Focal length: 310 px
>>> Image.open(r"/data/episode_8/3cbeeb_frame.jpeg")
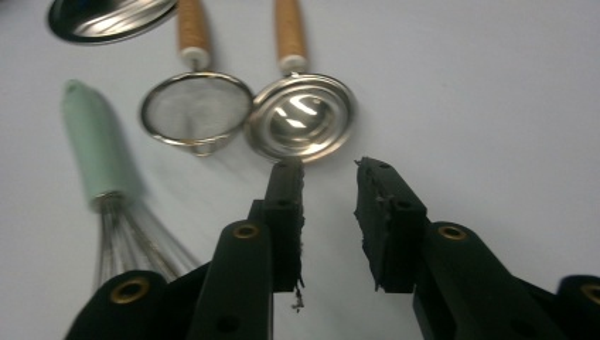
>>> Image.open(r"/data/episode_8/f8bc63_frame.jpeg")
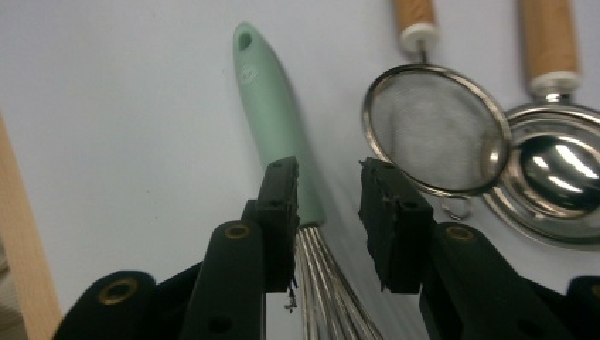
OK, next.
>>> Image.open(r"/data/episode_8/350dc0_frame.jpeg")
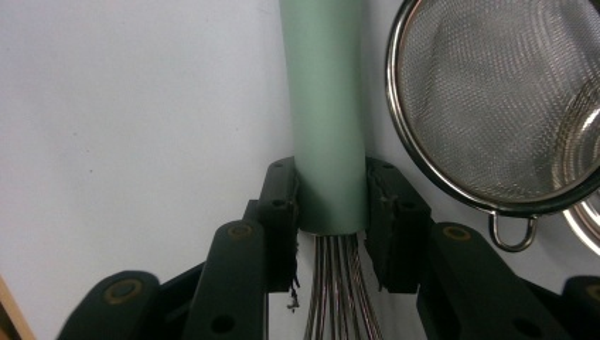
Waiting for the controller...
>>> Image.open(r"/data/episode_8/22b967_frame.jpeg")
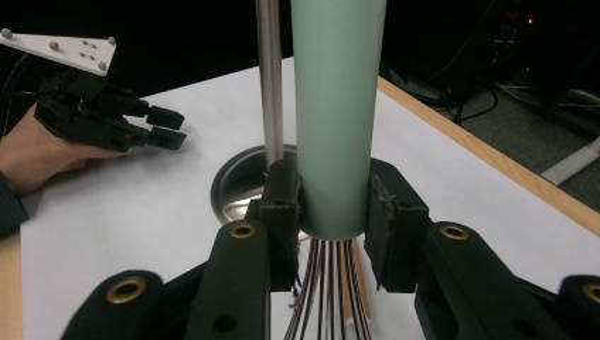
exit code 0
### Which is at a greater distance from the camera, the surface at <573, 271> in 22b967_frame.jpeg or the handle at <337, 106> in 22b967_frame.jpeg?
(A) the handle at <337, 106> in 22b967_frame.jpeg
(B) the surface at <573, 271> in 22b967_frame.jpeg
B

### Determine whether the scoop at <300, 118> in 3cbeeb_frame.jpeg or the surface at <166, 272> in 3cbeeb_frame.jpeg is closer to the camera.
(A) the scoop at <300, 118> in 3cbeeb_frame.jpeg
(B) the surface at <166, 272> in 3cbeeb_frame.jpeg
B

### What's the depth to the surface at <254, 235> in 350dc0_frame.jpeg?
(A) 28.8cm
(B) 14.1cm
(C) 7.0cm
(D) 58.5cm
C

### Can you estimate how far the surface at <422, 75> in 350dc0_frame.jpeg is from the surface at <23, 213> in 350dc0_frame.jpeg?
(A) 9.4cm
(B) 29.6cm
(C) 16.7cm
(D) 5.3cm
C

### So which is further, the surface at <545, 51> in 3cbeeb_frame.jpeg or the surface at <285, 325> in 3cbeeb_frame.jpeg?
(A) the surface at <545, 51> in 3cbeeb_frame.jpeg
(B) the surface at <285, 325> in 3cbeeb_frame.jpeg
A

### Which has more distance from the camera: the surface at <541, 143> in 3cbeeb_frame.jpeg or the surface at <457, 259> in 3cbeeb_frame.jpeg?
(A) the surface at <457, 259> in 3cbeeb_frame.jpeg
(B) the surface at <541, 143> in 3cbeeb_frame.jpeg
B

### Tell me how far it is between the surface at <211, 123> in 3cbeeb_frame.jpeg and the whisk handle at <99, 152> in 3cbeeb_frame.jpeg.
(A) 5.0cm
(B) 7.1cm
B

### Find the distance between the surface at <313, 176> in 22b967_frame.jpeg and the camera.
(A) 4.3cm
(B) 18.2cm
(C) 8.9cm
C

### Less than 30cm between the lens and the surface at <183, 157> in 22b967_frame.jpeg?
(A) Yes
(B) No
B

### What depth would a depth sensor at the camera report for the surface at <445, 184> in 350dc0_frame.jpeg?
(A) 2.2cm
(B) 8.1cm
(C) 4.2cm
B

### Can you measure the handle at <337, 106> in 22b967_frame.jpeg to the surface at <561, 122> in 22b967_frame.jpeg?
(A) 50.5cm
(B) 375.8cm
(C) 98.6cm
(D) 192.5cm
D

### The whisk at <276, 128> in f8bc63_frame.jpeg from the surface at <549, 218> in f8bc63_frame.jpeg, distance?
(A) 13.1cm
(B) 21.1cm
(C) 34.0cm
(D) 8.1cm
A

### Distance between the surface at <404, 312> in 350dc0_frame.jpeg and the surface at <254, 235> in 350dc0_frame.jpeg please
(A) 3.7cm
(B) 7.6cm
B

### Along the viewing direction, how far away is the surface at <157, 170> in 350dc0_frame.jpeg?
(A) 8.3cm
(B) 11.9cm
B

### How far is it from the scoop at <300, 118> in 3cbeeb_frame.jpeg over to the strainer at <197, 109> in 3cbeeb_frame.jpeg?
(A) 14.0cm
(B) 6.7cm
B

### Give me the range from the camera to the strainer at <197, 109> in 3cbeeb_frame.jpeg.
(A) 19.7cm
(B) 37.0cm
A

